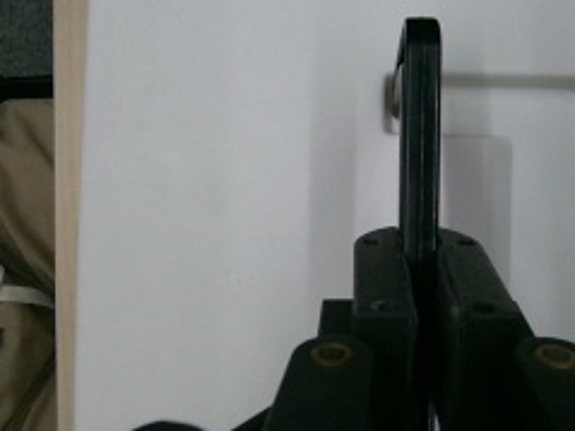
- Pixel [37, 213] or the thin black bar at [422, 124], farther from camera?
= pixel [37, 213]
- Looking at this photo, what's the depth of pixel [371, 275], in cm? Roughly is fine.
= 9
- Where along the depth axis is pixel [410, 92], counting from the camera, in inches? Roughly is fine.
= 4
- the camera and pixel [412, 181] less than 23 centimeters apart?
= yep
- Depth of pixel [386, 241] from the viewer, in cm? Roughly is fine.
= 11
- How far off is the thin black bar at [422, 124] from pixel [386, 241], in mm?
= 27
